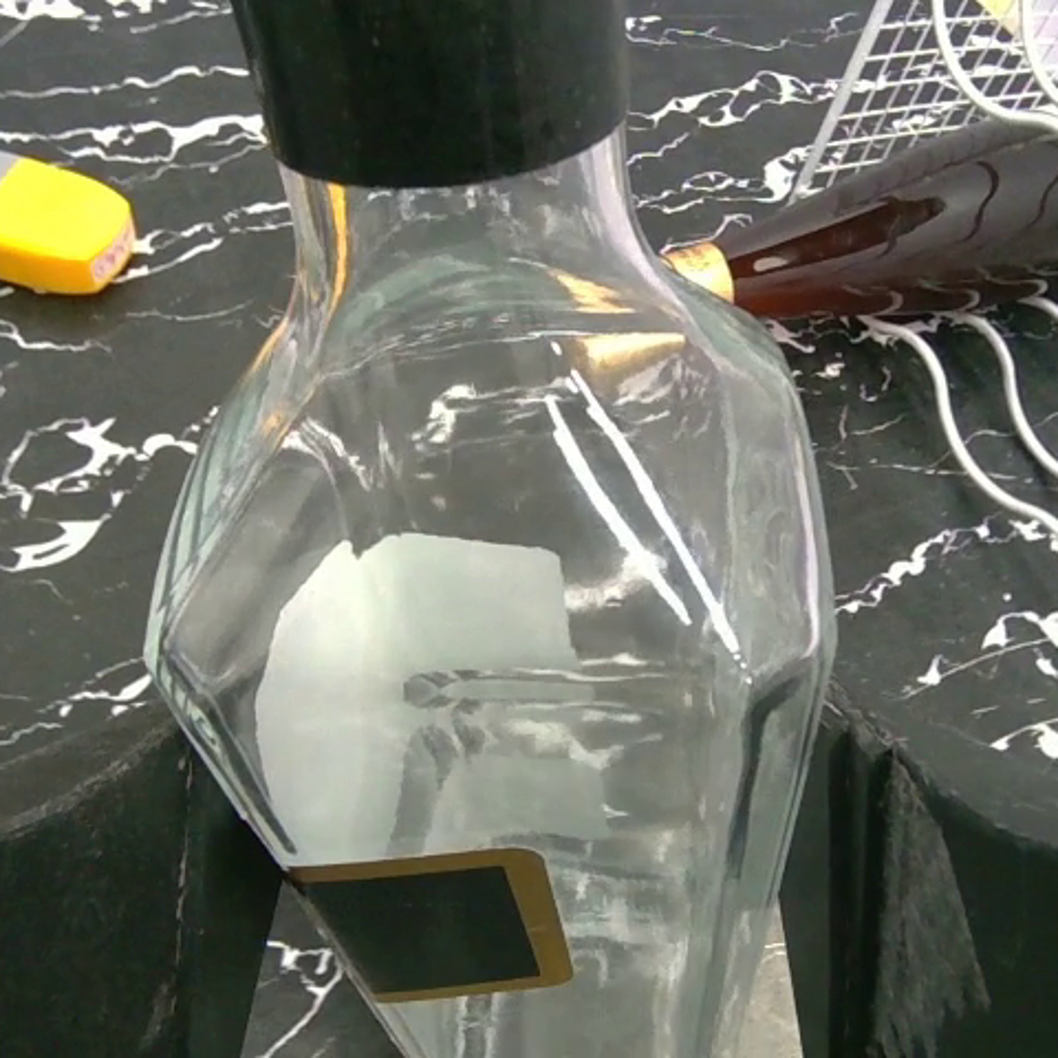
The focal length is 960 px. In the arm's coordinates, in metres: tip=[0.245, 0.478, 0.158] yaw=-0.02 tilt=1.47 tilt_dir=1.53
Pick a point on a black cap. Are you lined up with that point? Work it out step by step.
Black cap: at (422, 93)
Spot straight below the gripper: (463, 882)
Offset right in the picture ≈ -0.023 m
Offset up in the picture ≈ 0.000 m
Picture right, in the arm's axes = (cos(yaw), sin(yaw)) = (cos(-0.02), sin(-0.02)) = (1.000, -0.020)
Picture up, in the arm's axes = (-sin(yaw), cos(yaw)) = (0.020, 1.000)
Move = offset right · picture right + offset up · picture up = -0.023 · (1.000, -0.020) + 0.000 · (0.020, 1.000) = (-0.023, 0.000) m
Goal = tip + move = (0.245, 0.478) + (-0.023, 0.000) = (0.222, 0.478) m
Length of the move = √((-0.023)² + 0.000²) = 0.023 m
Lined up (within 0.02 m)? 0.023 ≥ 0.02, so no
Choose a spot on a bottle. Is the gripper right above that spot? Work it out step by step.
Bottle: at (955, 225)
Spot straight below the gripper: (463, 882)
Offset right in the picture ≈ 0.167 m
Offset up in the picture ≈ 0.233 m
Picture right, in the arm's axes = (cos(yaw), sin(yaw)) = (cos(-0.02), sin(-0.02)) = (1.000, -0.020)
Picture up, in the arm's axes = (-sin(yaw), cos(yaw)) = (0.020, 1.000)
Move = offset right · picture right + offset up · picture up = 0.167 · (1.000, -0.020) + 0.233 · (0.020, 1.000) = (0.172, 0.230) m
Goal = tip + move = (0.245, 0.478) + (0.172, 0.230) = (0.417, 0.708) m
Length of the move = √(0.172² + 0.230²) = 0.287 m
Lined up (within 0.02 m)? 0.287 ≥ 0.02, so no
